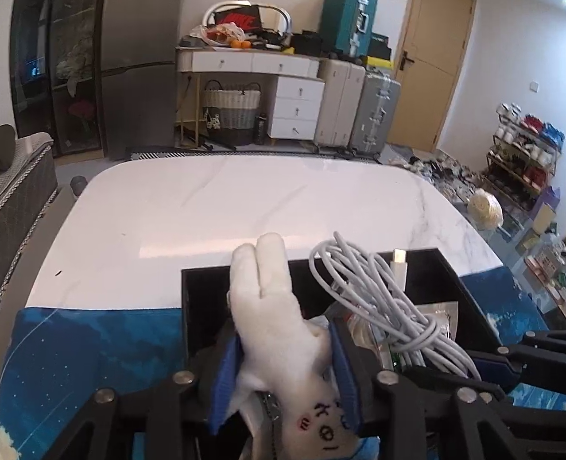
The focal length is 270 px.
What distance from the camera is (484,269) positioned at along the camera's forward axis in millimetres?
272

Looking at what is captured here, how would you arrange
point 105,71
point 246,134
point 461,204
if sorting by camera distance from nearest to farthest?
point 461,204 → point 105,71 → point 246,134

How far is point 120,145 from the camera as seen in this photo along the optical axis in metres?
1.505

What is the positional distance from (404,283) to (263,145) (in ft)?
6.262

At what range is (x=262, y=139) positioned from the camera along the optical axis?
1906 mm

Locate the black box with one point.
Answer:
[195, 315]

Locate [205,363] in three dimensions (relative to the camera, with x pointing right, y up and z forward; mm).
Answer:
(-26, -43, 79)

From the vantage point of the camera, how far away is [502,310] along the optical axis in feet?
0.720

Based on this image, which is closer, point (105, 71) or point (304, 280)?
point (304, 280)

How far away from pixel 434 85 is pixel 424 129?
0.527 metres

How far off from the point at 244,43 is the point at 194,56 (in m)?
0.318

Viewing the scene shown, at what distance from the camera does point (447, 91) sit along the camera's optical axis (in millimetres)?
2304

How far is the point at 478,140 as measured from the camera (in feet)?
7.188

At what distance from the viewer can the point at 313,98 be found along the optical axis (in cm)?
172.0

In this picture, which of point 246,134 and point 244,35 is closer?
point 244,35

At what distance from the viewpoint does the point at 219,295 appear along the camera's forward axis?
0.141m

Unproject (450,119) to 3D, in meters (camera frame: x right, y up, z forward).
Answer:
(1.907, 1.325, 2.523)
